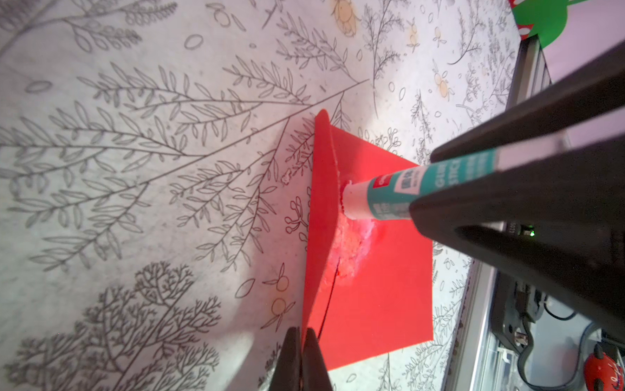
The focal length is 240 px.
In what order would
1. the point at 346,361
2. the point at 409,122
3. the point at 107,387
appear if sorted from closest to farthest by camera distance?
the point at 107,387 → the point at 346,361 → the point at 409,122

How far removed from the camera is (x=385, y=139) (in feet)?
0.48

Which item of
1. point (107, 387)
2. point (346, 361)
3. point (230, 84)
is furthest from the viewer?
point (346, 361)

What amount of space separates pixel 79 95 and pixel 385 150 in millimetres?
135

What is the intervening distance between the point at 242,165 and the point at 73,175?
0.05 meters

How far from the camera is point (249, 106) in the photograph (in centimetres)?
9.7

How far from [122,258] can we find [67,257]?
0.01 m

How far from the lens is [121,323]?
0.07 meters

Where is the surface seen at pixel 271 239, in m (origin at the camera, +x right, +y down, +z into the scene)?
(-0.017, 0.018, 0.098)

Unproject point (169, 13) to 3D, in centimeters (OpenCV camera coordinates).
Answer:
(-5.0, -6.0, 8.3)

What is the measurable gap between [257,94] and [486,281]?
0.24 metres

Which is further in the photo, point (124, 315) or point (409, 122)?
point (409, 122)

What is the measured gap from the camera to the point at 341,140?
12.3 centimetres

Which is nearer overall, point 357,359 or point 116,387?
point 116,387

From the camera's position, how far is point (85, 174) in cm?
6.7

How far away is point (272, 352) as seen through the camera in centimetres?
9.5

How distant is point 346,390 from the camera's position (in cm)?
11.6

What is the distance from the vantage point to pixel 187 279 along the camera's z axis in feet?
0.26

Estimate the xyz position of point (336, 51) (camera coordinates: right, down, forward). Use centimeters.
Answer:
(1.2, -7.1, 12.7)

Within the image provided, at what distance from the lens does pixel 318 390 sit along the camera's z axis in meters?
0.06

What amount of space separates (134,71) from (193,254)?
0.06 meters
